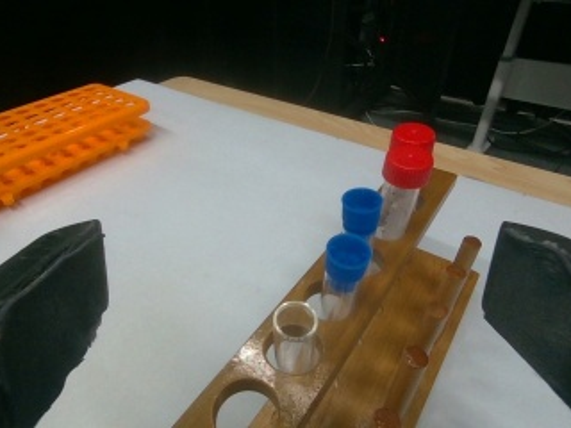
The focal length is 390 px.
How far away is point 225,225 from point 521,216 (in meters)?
0.261

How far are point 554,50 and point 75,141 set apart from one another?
1867 mm

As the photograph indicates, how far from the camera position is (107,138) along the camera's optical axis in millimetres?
432

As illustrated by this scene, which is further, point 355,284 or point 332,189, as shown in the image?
point 332,189

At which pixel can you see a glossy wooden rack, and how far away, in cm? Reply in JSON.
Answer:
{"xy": [359, 329], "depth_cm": 16.3}

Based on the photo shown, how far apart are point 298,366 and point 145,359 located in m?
0.141

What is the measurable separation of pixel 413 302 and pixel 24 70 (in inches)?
43.12

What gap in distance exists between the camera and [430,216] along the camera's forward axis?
0.722 ft

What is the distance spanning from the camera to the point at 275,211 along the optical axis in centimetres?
36.1

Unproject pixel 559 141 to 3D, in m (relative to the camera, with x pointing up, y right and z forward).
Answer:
(0.314, 1.181, 1.767)

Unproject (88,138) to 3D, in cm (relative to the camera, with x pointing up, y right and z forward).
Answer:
(8.6, -22.2, 41.9)

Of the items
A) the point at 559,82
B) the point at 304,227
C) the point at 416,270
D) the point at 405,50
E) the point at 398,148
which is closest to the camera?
the point at 398,148

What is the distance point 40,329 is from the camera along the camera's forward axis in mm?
61

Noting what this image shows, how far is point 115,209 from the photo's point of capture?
14.23 inches

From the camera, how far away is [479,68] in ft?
6.386

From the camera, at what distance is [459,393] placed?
227mm

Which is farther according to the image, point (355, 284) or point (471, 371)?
point (471, 371)

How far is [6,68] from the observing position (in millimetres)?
892
